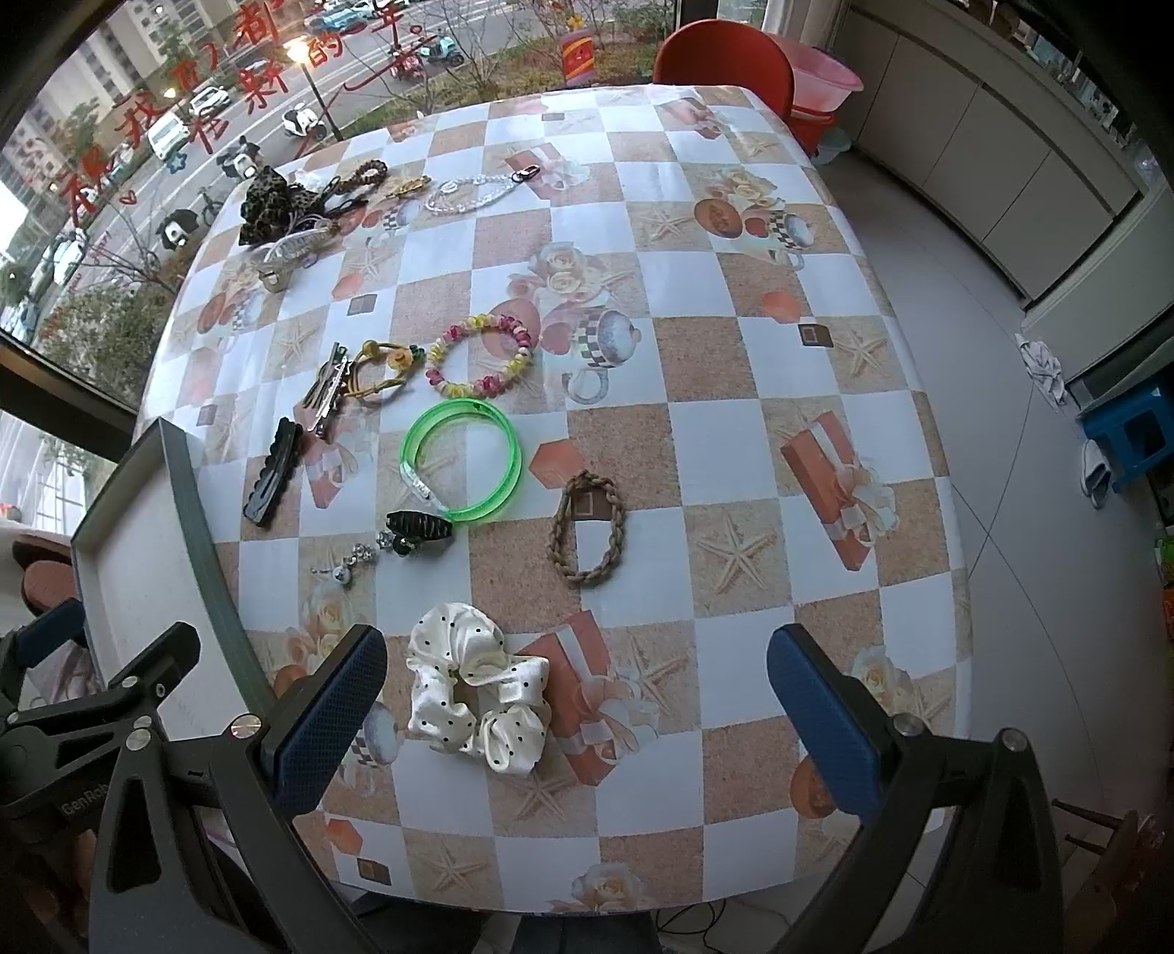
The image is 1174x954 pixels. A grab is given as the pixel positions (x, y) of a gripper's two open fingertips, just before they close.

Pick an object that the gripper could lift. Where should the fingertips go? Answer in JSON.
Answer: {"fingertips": [[254, 528], [301, 419]]}

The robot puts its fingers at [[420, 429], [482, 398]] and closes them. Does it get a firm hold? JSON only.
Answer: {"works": false, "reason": "finger_hits_object"}

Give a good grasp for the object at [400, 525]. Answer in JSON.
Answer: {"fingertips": [[398, 488], [531, 452]]}

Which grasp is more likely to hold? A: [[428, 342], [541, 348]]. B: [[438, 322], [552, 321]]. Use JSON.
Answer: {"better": "A", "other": "slips"}

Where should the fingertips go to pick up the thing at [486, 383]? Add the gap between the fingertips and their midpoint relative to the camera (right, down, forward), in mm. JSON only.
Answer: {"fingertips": [[432, 338], [531, 376]], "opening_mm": 83, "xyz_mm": [-65, -98, 291]}

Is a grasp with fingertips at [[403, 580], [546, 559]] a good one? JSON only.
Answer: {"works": false, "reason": "misses"}

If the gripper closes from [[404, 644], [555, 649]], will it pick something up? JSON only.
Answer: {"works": true}

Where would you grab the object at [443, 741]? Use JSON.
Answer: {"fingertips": [[408, 680], [561, 689]]}

